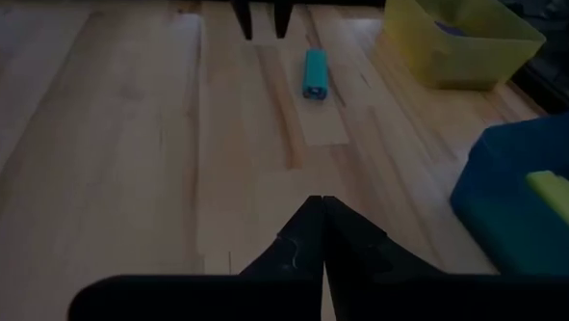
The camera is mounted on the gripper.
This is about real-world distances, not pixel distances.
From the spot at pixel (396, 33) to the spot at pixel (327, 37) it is nine centimetres.
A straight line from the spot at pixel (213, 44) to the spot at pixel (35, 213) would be twenty-six centimetres long.
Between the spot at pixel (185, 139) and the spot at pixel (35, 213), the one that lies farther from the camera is the spot at pixel (185, 139).
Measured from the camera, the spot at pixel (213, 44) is thirty-eight centimetres away.
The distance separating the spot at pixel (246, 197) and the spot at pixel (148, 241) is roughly seven centimetres.
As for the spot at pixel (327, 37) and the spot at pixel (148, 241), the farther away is the spot at pixel (327, 37).
